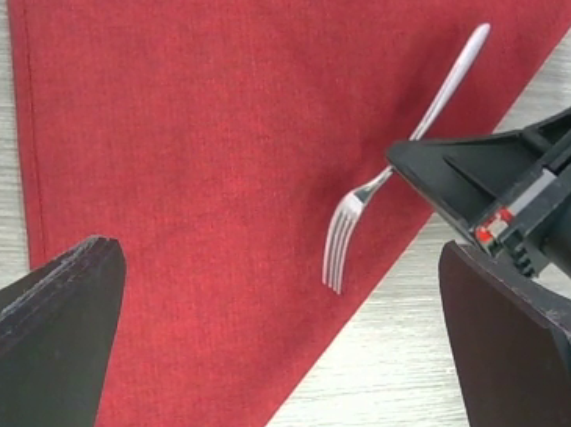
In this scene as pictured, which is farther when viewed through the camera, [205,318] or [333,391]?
[333,391]

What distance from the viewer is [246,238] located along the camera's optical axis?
38.2 cm

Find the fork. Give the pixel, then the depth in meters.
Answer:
(456, 75), 0.404 meters

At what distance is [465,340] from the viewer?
0.128 metres

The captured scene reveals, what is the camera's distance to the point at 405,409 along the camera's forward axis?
1.401 ft

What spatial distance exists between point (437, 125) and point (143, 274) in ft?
0.702

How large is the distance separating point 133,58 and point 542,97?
0.945 feet

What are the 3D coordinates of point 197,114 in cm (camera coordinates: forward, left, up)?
(36.8, 5.3, 6.0)

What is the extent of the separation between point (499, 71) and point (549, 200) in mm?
161

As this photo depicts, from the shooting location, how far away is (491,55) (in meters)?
0.420

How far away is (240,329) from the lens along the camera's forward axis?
0.385 m

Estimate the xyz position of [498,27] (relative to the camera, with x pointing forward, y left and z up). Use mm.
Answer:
(420, -149, 131)

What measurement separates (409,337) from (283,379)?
9.2 centimetres

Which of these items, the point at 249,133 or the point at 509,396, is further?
the point at 249,133

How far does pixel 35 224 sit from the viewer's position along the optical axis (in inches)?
13.64

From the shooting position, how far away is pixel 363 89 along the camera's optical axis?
1.304ft

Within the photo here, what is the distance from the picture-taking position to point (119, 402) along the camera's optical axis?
14.54 inches

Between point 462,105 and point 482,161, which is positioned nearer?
point 482,161
